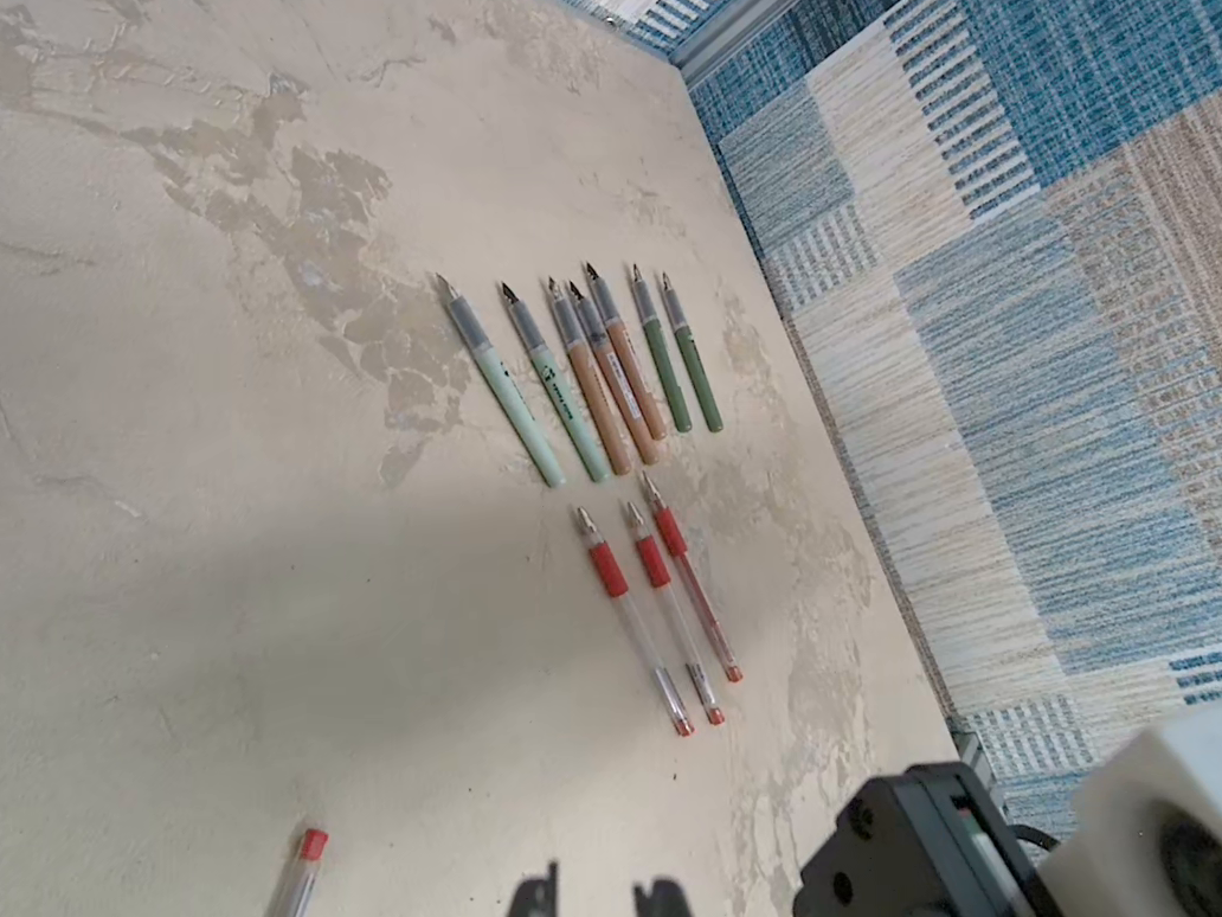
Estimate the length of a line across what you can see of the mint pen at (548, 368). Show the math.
True size ≈ 12.2 cm
Opposite edges: (506, 285), (605, 479)
Size in the image = √((605 - 506)² + (479 - 285)²) = 218 px
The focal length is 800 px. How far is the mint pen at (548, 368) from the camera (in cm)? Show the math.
Distance from the camera = focal length · true size / size in the image = 800 · 12.2 / 218 = 44.8 cm
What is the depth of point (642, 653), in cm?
45.6
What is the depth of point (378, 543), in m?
0.346
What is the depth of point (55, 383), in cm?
27.0
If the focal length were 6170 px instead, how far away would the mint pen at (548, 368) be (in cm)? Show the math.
Distance from the camera = focal length · true size / size in the image = 6170 · 12.2 / 218 = 345.3 cm
